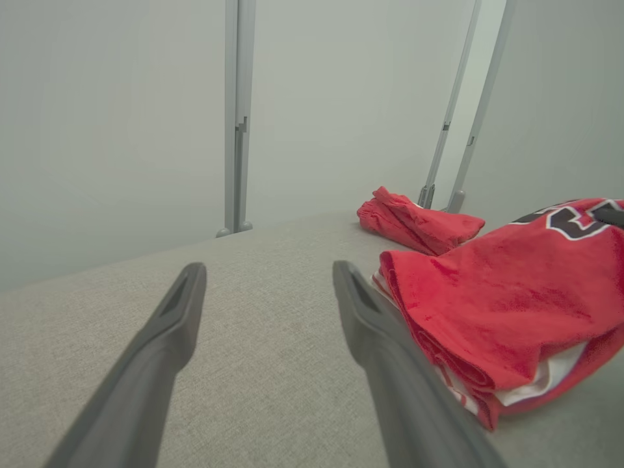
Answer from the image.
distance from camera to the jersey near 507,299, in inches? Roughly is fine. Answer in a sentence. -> The estimated depth of the jersey near 507,299 from the camera is 10 inches.
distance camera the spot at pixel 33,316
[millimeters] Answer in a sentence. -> The spot at pixel 33,316 sits 240 millimeters from the camera.
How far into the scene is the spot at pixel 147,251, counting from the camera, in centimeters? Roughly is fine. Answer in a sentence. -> The spot at pixel 147,251 has a depth from the camera of 64 centimeters.
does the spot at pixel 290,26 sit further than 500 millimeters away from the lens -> Yes
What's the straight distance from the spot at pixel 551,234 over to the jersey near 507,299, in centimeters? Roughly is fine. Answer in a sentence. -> The spot at pixel 551,234 and the jersey near 507,299 are 6 centimeters apart.
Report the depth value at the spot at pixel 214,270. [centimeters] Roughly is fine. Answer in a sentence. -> From where the picture was taken, the spot at pixel 214,270 is about 34 centimeters away.
